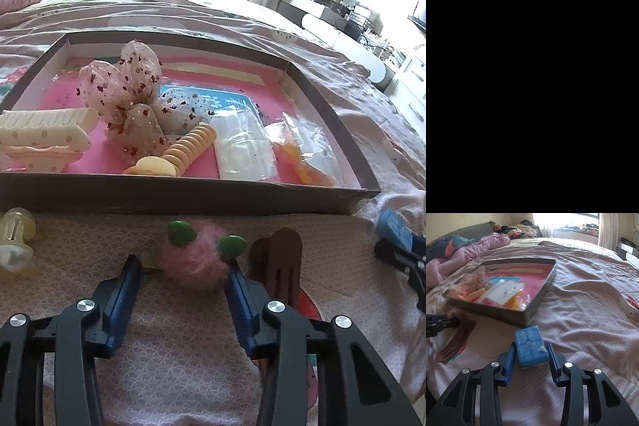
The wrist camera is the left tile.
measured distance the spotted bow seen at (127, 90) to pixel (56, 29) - 33.8 centimetres
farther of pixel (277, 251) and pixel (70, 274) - Pixel (277, 251)
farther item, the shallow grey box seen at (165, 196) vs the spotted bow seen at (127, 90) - The spotted bow
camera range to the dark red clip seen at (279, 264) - 12.6 centimetres
